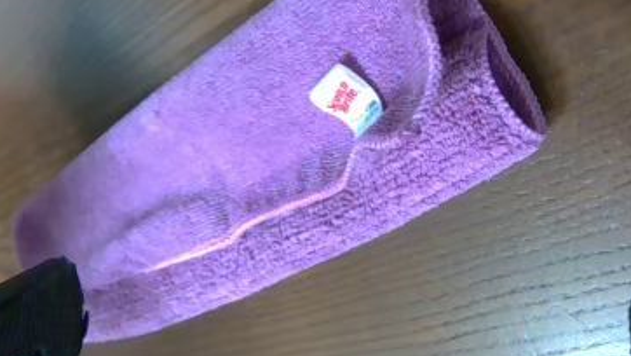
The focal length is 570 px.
[request] With the lilac cloth near (227, 189) as the goal, is the required motion of the white tag near (344, 95) to the left or to the right in the image?
[reply] left
[request] Measured from the lilac cloth near (227, 189), is the white tag near (344, 95) up or down in the camera frame?
[reply] up
[request] Is the width of the lilac cloth near (227, 189) greater than 40 mm? (yes/no)
[reply] yes
